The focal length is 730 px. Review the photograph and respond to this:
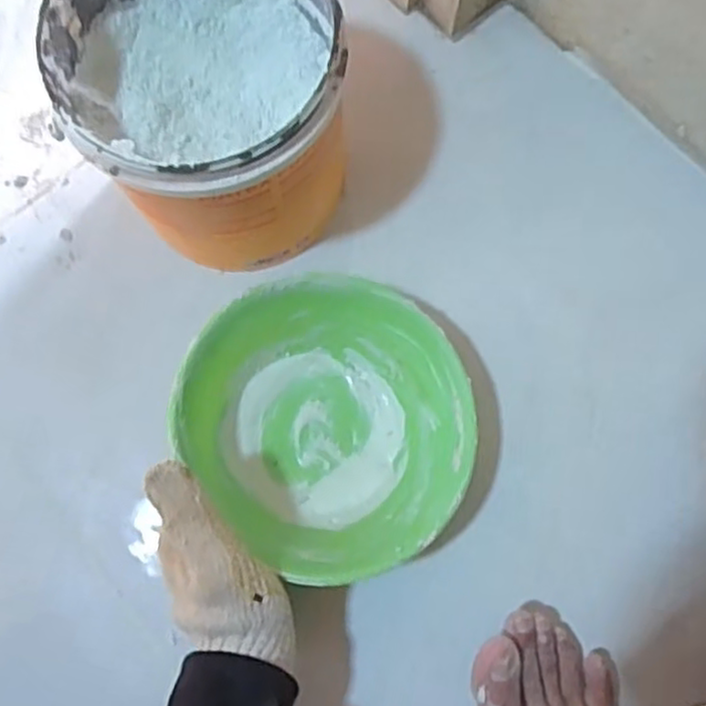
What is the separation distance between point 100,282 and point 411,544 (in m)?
0.279

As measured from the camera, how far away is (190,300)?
0.522 meters

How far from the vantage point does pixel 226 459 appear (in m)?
0.439

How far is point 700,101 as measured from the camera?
0.469 metres

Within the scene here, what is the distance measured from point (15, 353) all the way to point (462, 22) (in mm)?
389

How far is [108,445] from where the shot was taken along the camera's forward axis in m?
0.493

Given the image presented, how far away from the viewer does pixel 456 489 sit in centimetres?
41.6

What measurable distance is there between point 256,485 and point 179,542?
0.090 meters

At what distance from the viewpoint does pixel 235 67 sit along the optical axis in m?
0.438

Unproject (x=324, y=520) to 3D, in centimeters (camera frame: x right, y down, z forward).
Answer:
(-1.7, 10.2, 44.9)

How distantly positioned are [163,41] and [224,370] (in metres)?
0.198

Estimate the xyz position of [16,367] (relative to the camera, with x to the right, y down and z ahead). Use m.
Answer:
(-0.226, 0.009, 0.491)

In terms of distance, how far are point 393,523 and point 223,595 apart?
109mm

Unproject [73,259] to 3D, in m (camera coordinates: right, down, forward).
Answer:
(-0.195, -0.066, 0.507)

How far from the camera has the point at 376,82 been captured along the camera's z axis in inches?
20.84

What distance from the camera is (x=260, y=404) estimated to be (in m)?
0.463

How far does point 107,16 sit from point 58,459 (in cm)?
28.0

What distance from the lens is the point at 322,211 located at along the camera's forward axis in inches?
18.97
